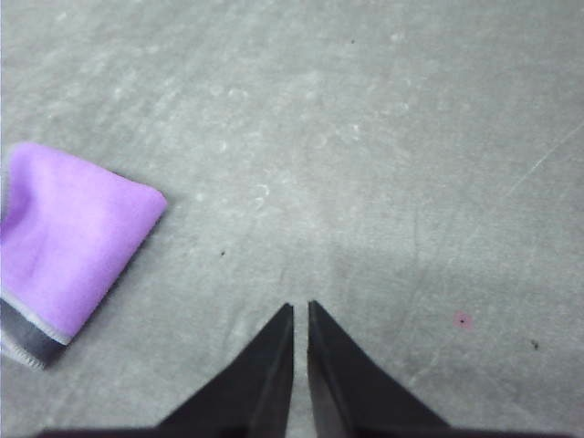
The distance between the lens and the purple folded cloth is 0.28 metres.
